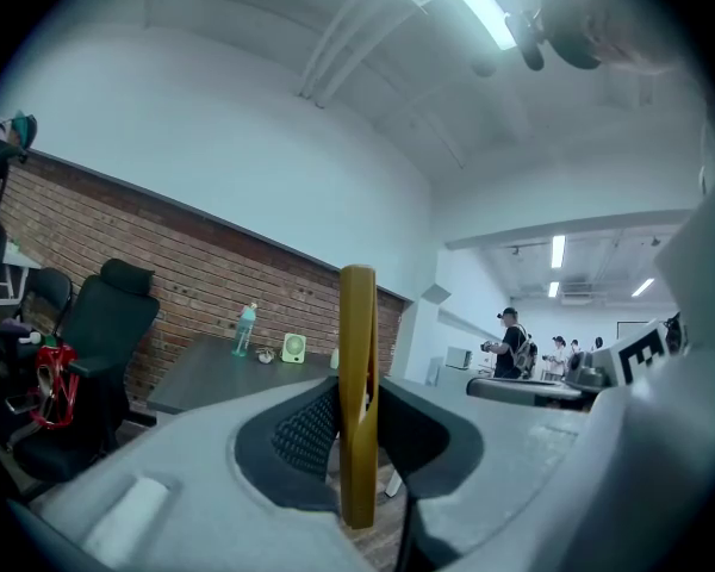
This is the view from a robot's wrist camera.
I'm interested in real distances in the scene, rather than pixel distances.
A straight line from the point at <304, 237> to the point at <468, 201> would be 179 cm long.
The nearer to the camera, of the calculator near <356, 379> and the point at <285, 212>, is the calculator near <356, 379>.
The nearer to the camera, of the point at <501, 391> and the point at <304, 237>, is the point at <501, 391>.
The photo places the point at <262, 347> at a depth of 105 cm.
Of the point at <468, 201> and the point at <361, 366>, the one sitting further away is the point at <468, 201>.
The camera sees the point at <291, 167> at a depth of 109 cm.
